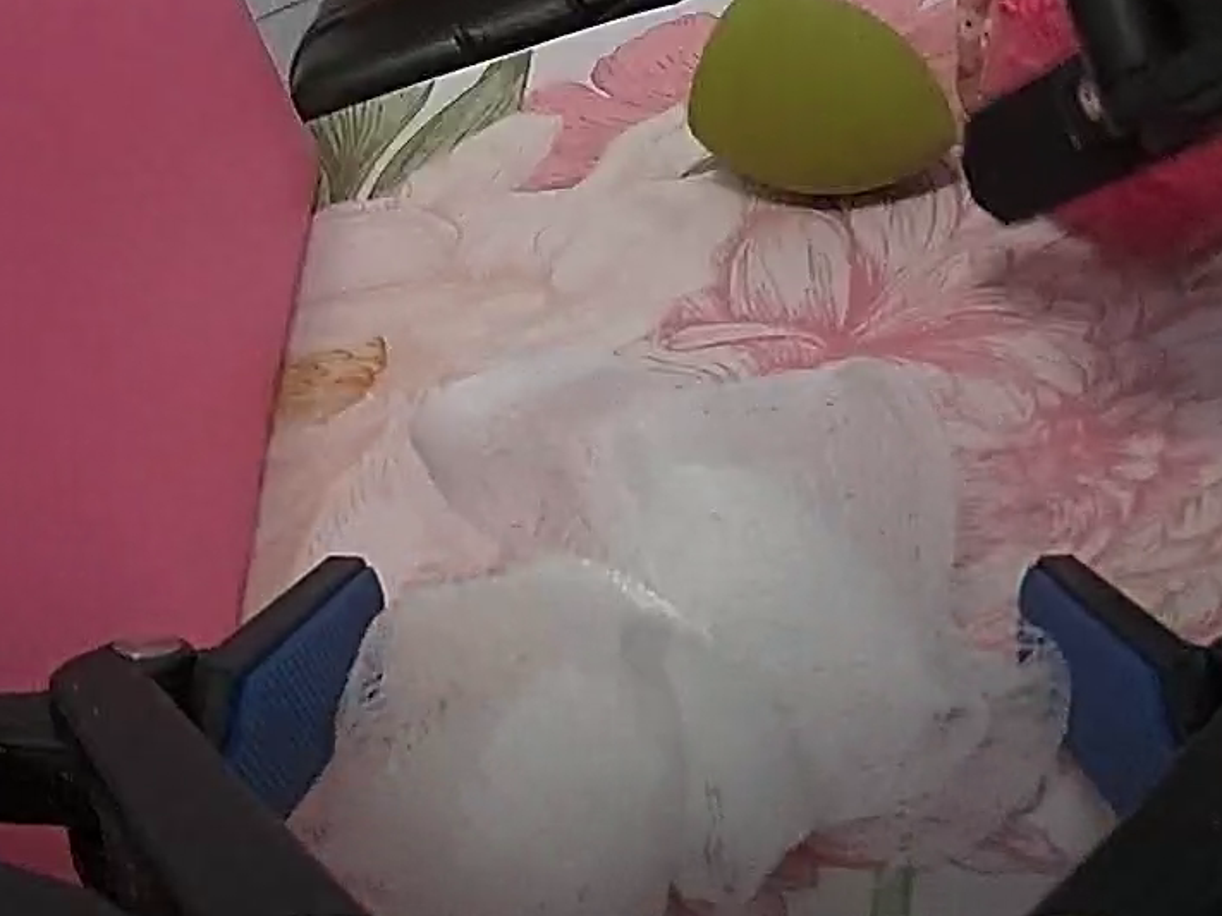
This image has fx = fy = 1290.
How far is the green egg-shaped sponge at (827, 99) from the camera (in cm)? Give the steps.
Physical size: about 4.2 cm
Opposite edges: (803, 204), (850, 0)
Size in the image = sqrt((850 - 803)^2 + (204 - 0)^2) = 209 px
Depth = focal length * physical size / size in the image = 1290 * 4.2 / 209 = 25.9 cm
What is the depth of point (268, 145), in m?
0.30
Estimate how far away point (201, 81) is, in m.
0.26
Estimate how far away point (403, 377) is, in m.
0.25
